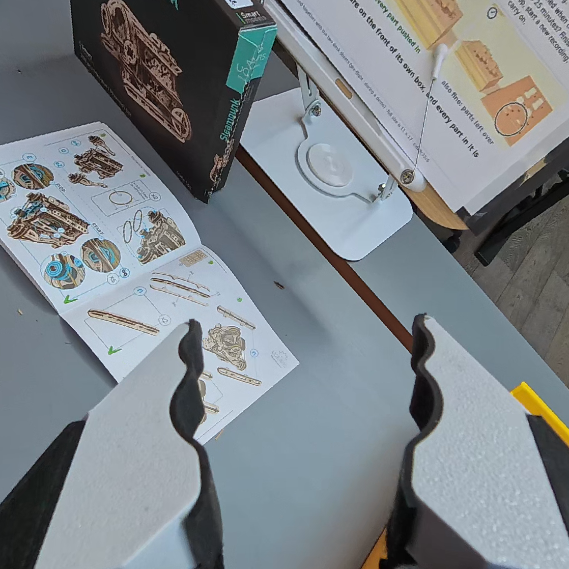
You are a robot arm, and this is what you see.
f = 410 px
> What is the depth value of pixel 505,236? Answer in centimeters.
187.6 cm
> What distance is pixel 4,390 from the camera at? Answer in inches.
11.6 in
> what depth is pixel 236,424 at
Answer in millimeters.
340 mm
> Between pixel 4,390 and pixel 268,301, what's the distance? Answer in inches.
8.9 in
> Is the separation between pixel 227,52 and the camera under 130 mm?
no
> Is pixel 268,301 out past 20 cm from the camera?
yes
